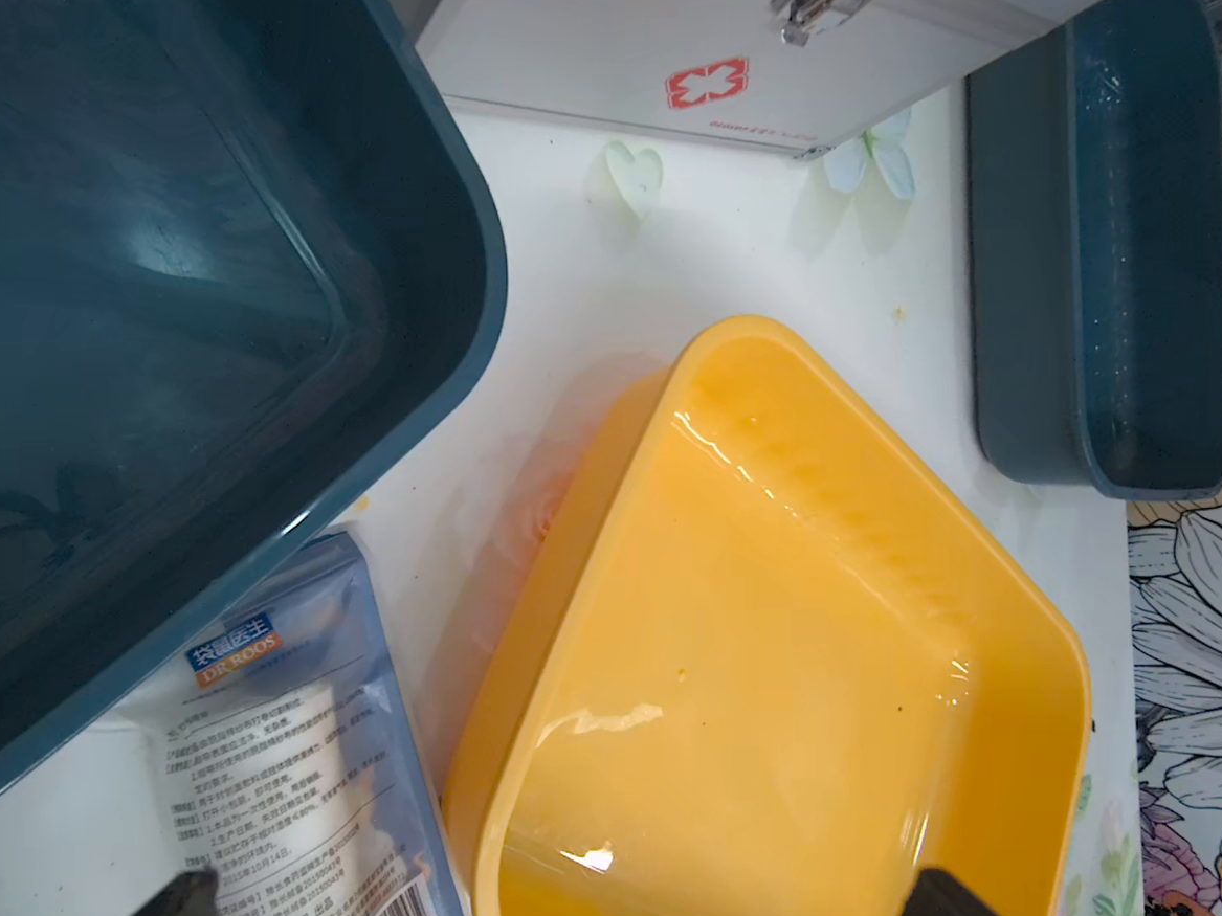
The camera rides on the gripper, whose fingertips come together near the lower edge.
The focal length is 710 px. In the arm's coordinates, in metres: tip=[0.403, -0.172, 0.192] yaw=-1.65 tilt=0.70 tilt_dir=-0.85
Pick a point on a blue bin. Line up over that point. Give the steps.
Blue bin: at (50, 275)
Spot straight below the gripper: (325, 687)
Error right in the picture ≈ -0.075 m
Error up in the picture ≈ 0.120 m
Picture right, in the arm's axes = (cos(yaw), sin(yaw)) = (cos(-1.65), sin(-1.65)) = (-0.079, -0.997)
Picture up, in the arm's axes = (-sin(yaw), cos(yaw)) = (0.997, -0.079)
Move = error right × picture right + error up × picture up = -0.075 × (-0.079, -0.997) + 0.120 × (0.997, -0.079) = (0.126, 0.065) m
Goal = tip + move = (0.403, -0.172) + (0.126, 0.065) = (0.529, -0.107) m
Length of the move = √(0.126² + 0.065²) = 0.142 m
Lined up to begin with (within 0.02 m)? 0.142 ≥ 0.02, so no
